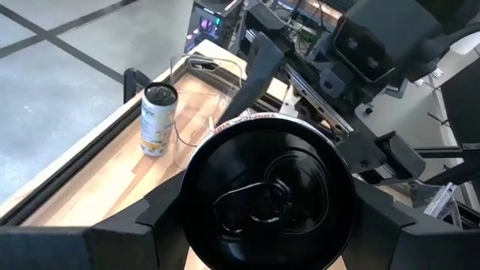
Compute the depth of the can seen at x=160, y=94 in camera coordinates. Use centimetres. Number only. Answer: 39.6
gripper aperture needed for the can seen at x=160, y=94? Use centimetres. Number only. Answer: 5.5
